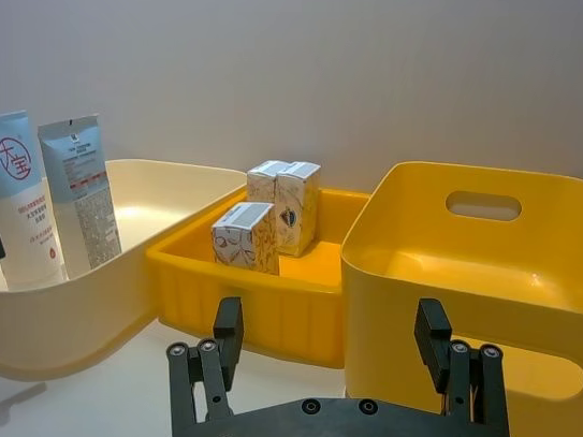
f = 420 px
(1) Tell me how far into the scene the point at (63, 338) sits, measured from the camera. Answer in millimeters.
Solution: 313 millimeters
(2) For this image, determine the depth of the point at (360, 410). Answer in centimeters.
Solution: 11.7 centimeters
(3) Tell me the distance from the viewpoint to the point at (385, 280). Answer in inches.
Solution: 8.9 inches
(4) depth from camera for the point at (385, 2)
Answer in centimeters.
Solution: 44.7 centimeters
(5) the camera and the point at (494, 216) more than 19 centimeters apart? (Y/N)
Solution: Y
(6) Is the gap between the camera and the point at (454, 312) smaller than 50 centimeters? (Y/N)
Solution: Y
